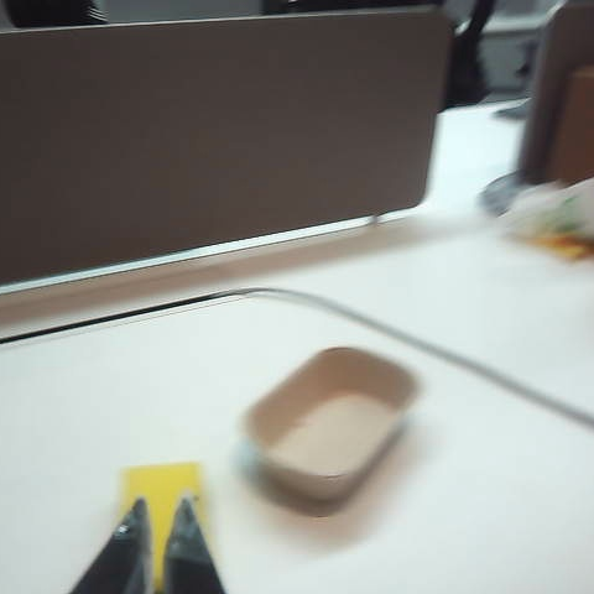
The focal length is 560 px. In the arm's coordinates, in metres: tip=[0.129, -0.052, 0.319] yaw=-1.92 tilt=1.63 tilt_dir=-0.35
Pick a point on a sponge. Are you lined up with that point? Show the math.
Sponge: at (162, 486)
Going straight down, the gripper lands: below the picture
Gap right in the picture ≈ -0.049 m
Gap up in the picture ≈ 0.277 m
Picture right, in the arm's axes = (cos(yaw), sin(yaw)) = (cos(-1.92), sin(-1.92)) = (-0.342, -0.940)
Picture up, in the arm's axes = (-sin(yaw), cos(yaw)) = (0.940, -0.342)
Move = gap right * picture right + gap up * picture up = -0.049 * (-0.342, -0.940) + 0.277 * (0.940, -0.342) = (0.277, -0.049) m
New position = tip + move = (0.129, -0.052) + (0.277, -0.049) = (0.406, -0.101) m
Length of the move = sqrt(0.277^2 + (-0.049)^2) = 0.281 m
Lined up (within 0.02 m)? 0.281 >= 0.02, so no
